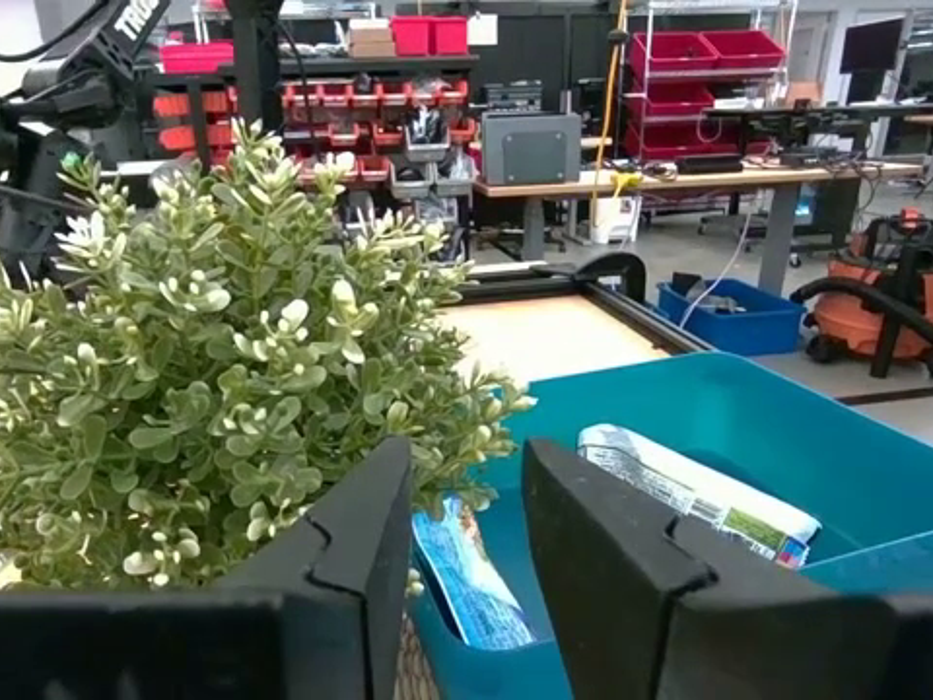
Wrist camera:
In 3D, how far are the fingertips from the blue plastic tray at column 920, row 516? Round it.
approx. 0.31m

How far does the camera sit from the bushy green plant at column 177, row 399? Round it.
approx. 0.16m

Tell me which way, left or right, the TCP should go for the bushy green plant.
left

